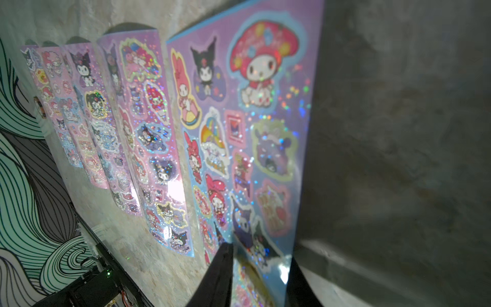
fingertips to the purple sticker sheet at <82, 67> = 0.19 meters
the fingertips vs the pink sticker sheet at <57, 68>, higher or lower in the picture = Lower
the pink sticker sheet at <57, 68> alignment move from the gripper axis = Left by 0.20 meters and up by 0.08 meters
